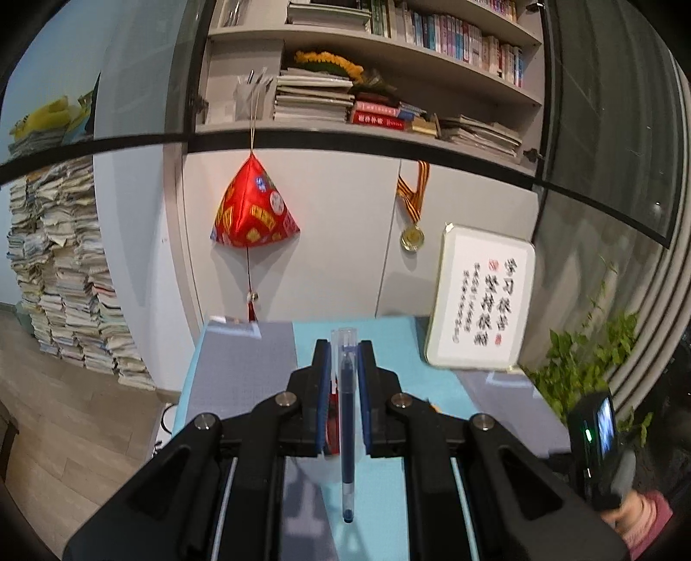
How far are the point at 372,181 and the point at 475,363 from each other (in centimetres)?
45.6

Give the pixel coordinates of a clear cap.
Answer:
(347, 338)

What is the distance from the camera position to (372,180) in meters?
0.593

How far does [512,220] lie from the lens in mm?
714

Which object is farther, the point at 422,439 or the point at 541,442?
the point at 541,442

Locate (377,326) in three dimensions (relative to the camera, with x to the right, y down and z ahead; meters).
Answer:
(0.059, 0.088, 0.509)

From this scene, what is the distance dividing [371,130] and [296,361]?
1.707ft

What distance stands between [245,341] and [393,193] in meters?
0.470

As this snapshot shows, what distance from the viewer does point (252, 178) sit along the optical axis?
479mm

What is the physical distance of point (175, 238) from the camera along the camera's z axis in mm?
538

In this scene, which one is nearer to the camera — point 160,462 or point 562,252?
point 160,462

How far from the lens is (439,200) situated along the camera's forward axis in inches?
25.41

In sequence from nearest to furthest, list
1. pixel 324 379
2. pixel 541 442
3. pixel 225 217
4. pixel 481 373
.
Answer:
pixel 324 379 < pixel 541 442 < pixel 481 373 < pixel 225 217

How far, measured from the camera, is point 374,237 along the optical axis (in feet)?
2.184

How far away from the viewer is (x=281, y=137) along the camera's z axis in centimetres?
52.7

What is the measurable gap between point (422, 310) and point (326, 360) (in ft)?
2.452

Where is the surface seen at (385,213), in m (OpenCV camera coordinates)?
(0.096, -0.170, 0.640)

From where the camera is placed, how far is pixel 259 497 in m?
0.041
